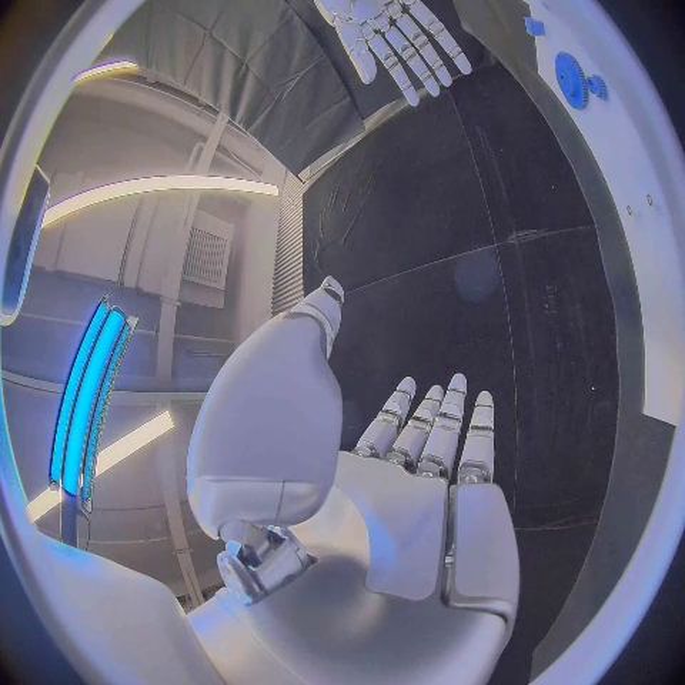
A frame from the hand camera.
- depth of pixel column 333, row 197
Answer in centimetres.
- approximately 103.9 cm
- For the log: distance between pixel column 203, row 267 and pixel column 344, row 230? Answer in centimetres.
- approximately 140.9 cm
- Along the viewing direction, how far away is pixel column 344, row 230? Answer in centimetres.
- approximately 97.0 cm
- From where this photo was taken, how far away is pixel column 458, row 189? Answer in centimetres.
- approximately 55.8 cm
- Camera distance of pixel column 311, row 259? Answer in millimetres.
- approximately 1173 mm
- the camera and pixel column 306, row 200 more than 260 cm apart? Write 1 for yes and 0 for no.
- 0
